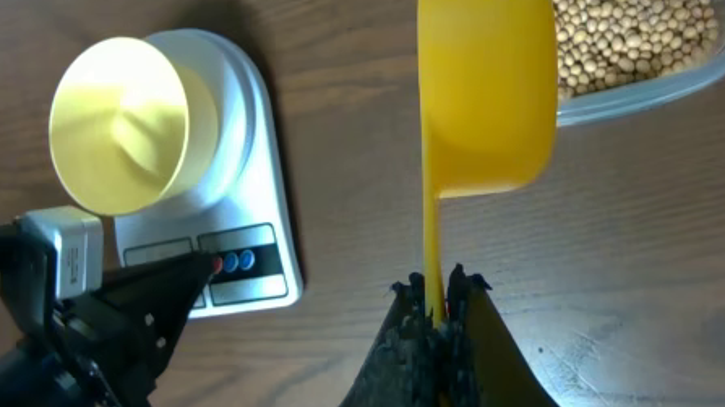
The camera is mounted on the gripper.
Operator: will need to grip the pale yellow bowl, how wide is it
I need it in cm.
Robot: 11.9 cm
Operator: The pale yellow bowl near (133,119) and the blue TARE button near (231,260): distance in cm?
Robot: 13.0 cm
